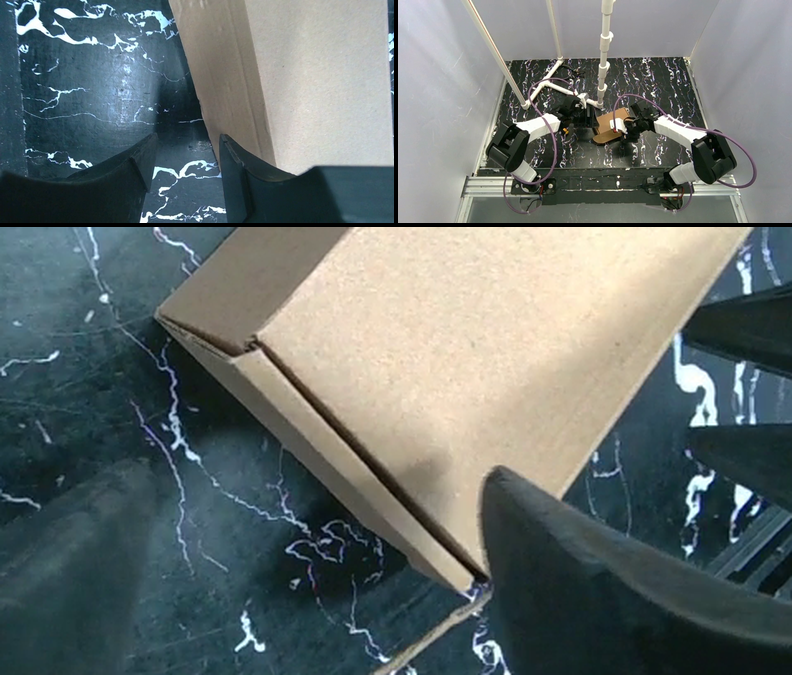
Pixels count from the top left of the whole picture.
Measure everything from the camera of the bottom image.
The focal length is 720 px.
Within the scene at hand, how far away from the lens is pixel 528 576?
12.2cm

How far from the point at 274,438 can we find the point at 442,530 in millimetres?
59

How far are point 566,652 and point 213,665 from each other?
13.2cm

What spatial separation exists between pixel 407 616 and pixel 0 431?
14.7cm

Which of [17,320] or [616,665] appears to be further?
[17,320]

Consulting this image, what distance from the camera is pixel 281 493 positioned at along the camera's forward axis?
205 millimetres

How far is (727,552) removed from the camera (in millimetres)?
380

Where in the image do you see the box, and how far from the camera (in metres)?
(513, 237), 0.160 metres

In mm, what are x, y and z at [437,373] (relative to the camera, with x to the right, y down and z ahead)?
(9, -17, 154)

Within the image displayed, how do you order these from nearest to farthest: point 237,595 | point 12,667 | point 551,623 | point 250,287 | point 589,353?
point 12,667
point 551,623
point 250,287
point 589,353
point 237,595

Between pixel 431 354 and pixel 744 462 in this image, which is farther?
pixel 744 462

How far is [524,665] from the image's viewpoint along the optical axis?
125 mm

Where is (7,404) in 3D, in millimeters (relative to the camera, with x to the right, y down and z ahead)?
(-87, -10, 152)

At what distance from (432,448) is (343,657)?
0.11 metres

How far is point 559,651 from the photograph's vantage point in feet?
0.35

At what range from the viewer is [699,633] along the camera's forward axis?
70mm

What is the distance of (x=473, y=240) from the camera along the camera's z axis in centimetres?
15.4

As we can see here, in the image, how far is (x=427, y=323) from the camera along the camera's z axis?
0.494 feet
